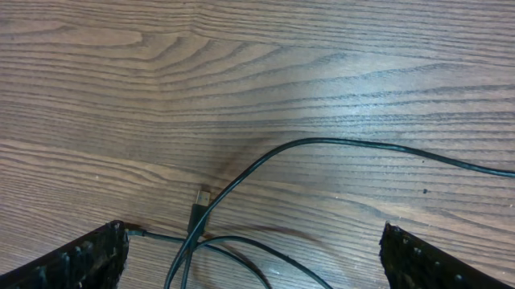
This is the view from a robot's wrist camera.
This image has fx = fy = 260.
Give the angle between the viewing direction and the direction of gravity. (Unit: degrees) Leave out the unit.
9
